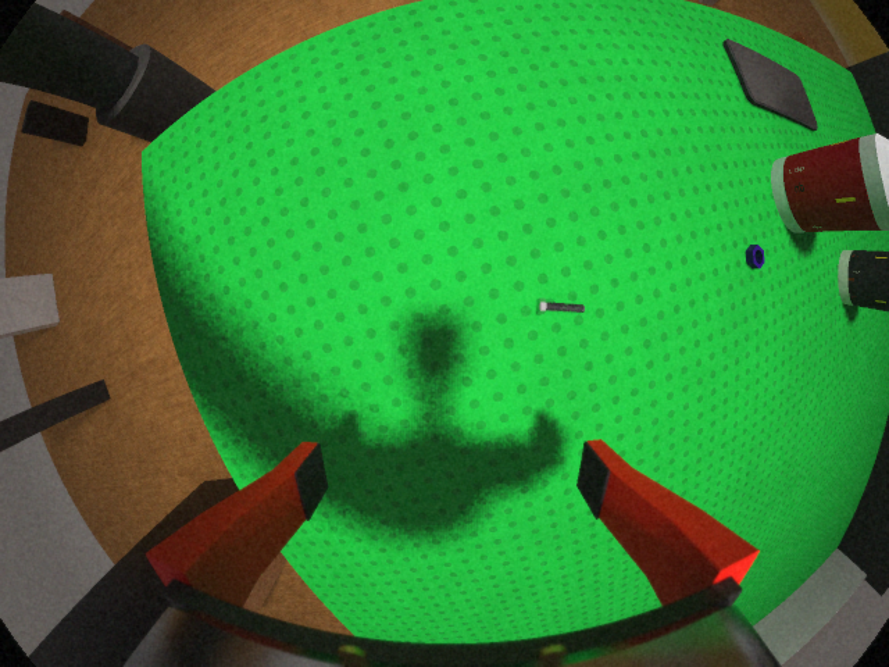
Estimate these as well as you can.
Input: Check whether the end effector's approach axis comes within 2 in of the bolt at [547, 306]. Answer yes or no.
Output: no
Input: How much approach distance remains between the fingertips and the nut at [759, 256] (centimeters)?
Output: 6.6
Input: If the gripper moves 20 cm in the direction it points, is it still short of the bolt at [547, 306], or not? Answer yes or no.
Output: no
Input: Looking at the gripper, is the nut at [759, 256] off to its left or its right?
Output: right
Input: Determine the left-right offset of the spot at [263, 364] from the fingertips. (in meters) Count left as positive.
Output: 0.122
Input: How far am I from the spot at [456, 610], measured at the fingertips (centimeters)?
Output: 23.0
